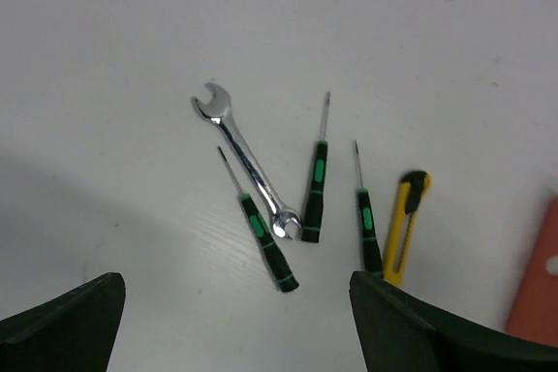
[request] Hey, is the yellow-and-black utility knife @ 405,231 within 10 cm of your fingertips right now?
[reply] no
